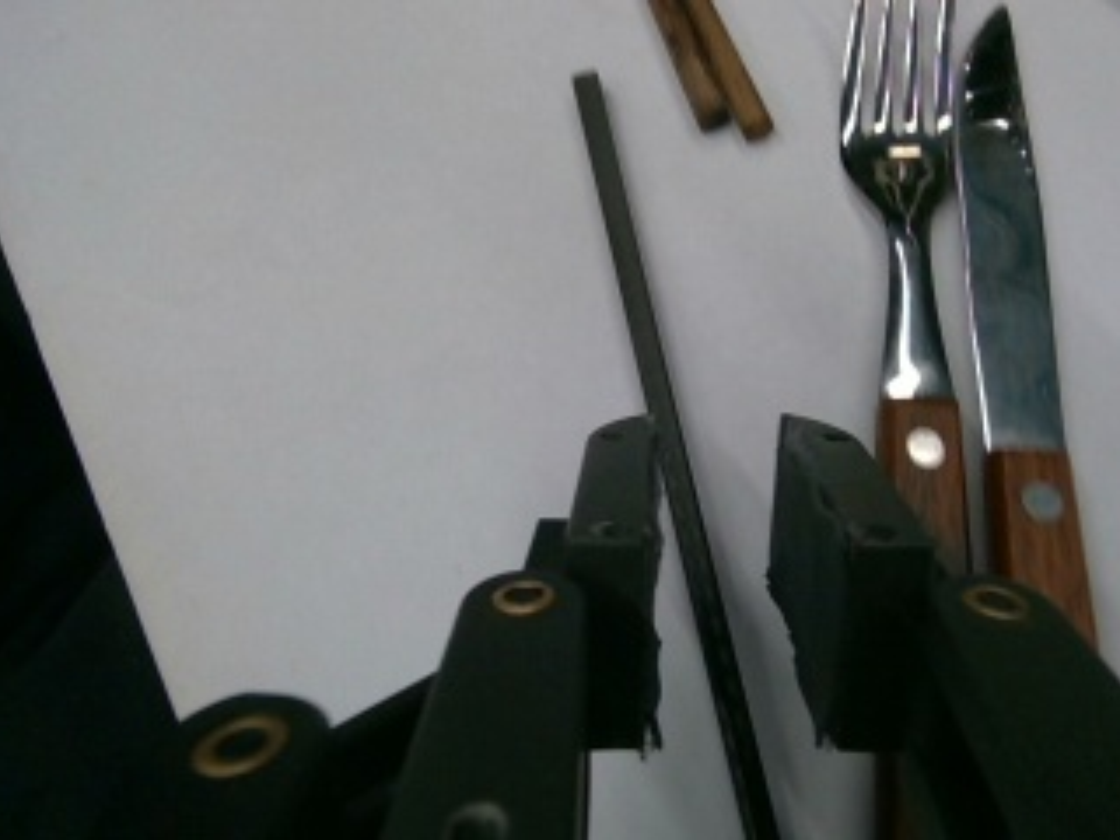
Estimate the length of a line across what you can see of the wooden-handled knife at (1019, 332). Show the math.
True span ≈ 1.3 cm
Edges: (975, 338), (1052, 328)
Span in pixels = √((1052 - 975)² + (338 - 328)²) = 78 px
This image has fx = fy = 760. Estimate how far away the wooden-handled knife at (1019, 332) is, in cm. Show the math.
Depth = focal length · true span / span in pixels = 760 · 1.3 / 78 = 12.7 cm
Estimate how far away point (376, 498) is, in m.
0.140
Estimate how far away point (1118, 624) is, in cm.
11.8
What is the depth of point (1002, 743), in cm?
5.3
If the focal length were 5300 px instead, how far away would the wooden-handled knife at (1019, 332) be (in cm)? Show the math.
Depth = focal length · true span / span in pixels = 5300 · 1.3 / 78 = 88.3 cm
